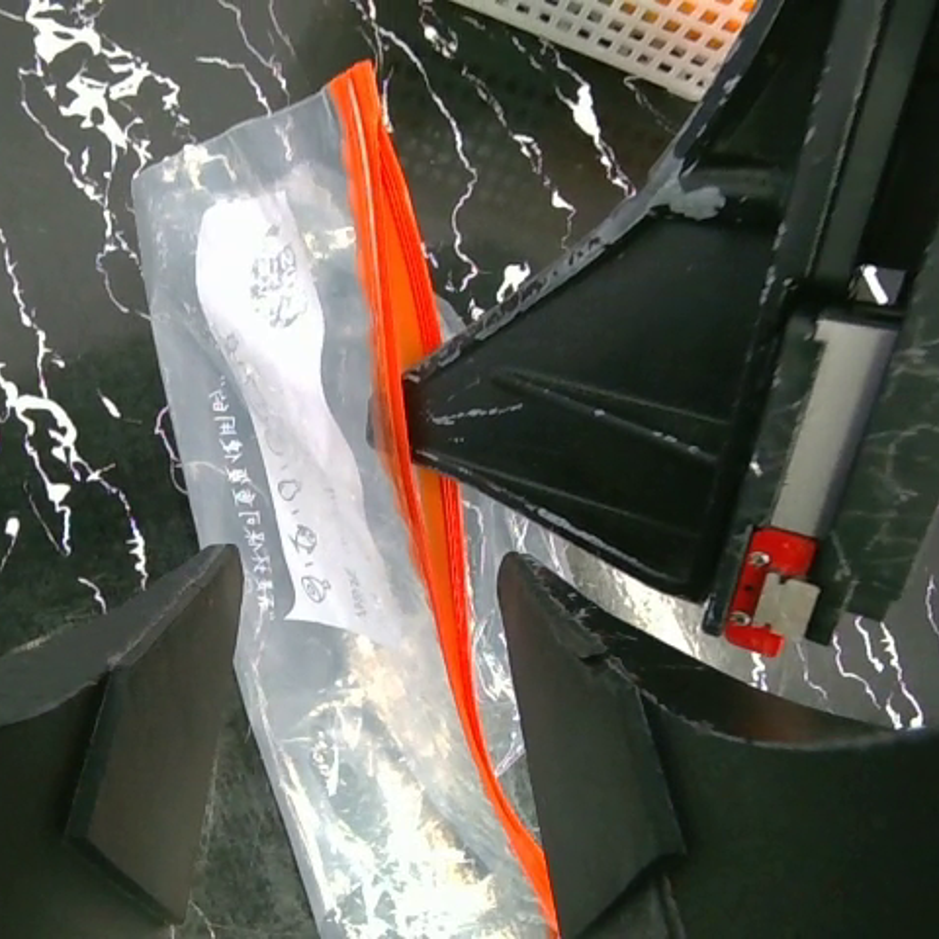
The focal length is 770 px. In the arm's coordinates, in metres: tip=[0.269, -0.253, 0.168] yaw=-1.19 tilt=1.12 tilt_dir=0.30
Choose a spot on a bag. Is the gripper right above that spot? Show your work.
Bag: pixel (274, 468)
Where the gripper would land: (308, 622)
Gap right in the picture ≈ -0.016 m
Gap up in the picture ≈ 0.059 m
Picture right, in the arm's axes = (cos(yaw), sin(yaw)) = (cos(-1.19), sin(-1.19)) = (0.372, -0.928)
Picture up, in the arm's axes = (-sin(yaw), cos(yaw)) = (0.928, 0.372)
Move = gap right × picture right + gap up × picture up = -0.016 × (0.372, -0.928) + 0.059 × (0.928, 0.372) = (0.049, 0.037) m
Goal = tip + move = (0.269, -0.253) + (0.049, 0.037) = (0.318, -0.216) m
Distance to move = √(0.049² + 0.037²) = 0.061 m
Lined up (within 0.02 m)? 0.061 ≥ 0.02, so no
